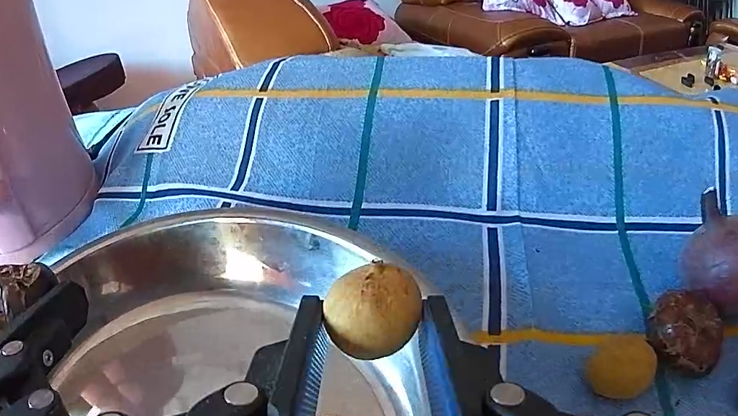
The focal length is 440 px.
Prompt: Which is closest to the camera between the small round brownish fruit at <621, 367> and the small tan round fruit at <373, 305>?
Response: The small tan round fruit is nearer.

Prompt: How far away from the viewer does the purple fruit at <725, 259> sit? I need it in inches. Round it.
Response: That's 6 inches.

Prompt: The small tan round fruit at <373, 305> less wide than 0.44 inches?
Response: no

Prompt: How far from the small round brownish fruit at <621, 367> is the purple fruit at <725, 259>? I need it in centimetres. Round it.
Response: Close to 7 centimetres.

